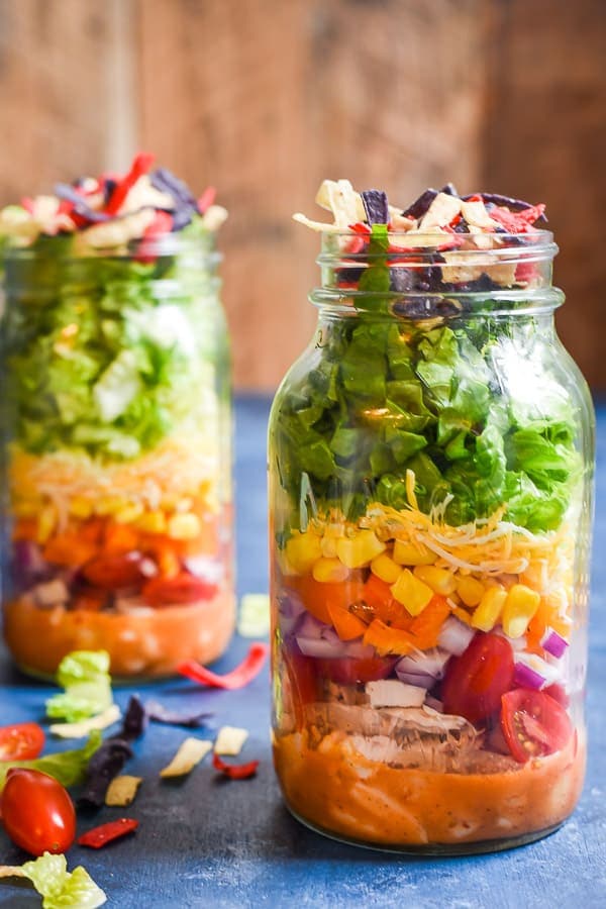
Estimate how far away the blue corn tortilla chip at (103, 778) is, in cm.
69.3
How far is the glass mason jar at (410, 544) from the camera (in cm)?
63.6
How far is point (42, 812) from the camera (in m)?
0.649
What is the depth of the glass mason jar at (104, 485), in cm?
77.8
